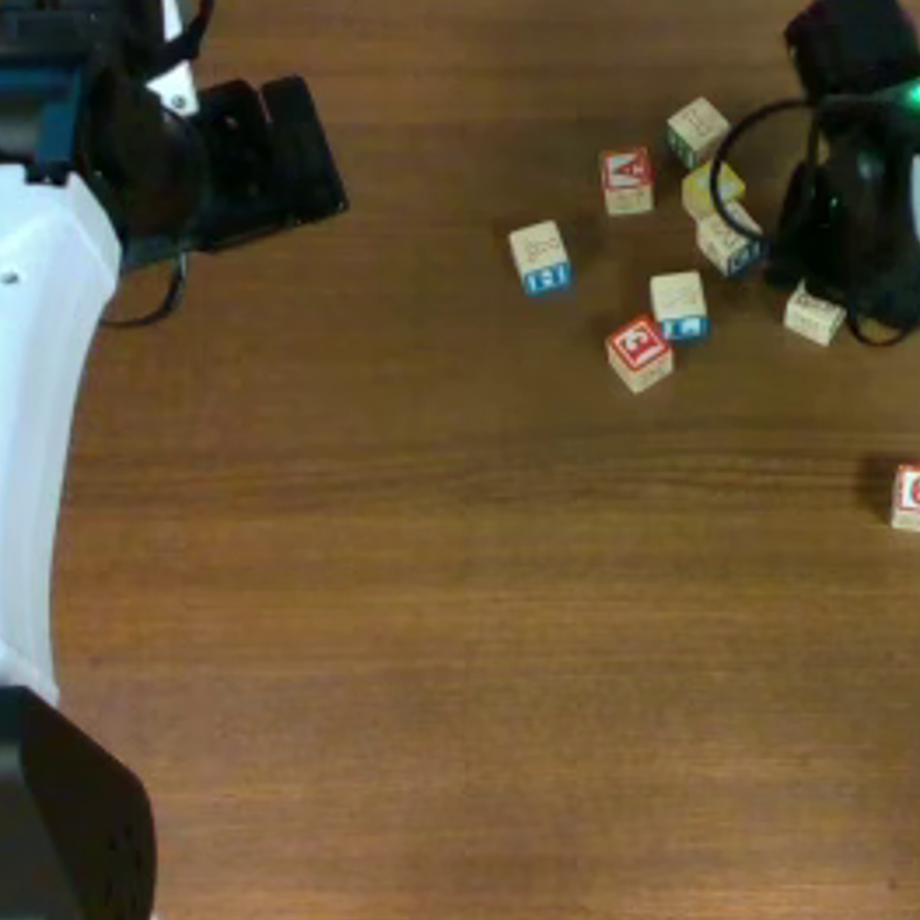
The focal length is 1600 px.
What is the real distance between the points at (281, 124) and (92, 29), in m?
0.149
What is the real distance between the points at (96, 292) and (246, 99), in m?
0.201
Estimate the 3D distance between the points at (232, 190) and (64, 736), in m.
0.327
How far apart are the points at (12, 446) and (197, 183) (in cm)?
22.3
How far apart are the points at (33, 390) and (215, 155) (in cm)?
23.6
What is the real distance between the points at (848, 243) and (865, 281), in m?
0.039
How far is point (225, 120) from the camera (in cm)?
71.2
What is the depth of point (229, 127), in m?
0.712
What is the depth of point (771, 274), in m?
0.900
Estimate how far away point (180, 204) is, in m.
0.660
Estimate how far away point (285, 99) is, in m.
0.739
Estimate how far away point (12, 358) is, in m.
0.485
